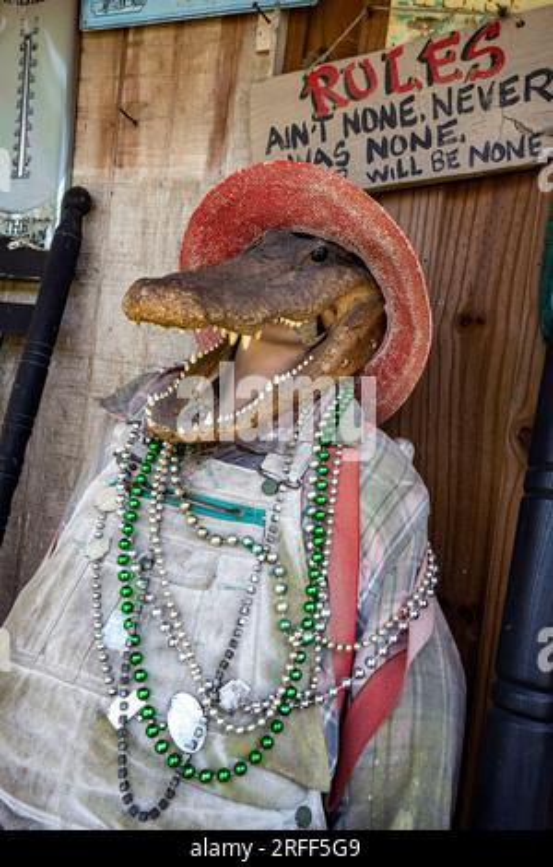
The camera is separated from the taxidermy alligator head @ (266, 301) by 1.5m.
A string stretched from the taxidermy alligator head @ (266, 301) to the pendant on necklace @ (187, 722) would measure 0.5m.
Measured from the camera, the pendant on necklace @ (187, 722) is 1.4m away.
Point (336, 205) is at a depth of 1.6m.
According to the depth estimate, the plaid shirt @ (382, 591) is 1.5m from the camera.
